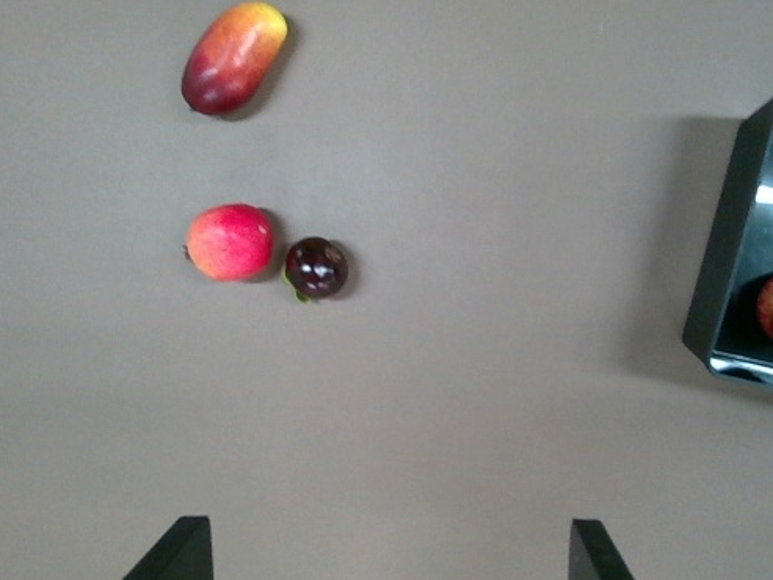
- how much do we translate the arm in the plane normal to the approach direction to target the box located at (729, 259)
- In the plane normal to the approach direction, the tool must move to align with the box located at (729, 259) by 25.8 centimeters right and 8.3 centimeters up.
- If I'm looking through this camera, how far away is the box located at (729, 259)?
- The box located at (729, 259) lies at roughly 49.7 centimeters from the camera.
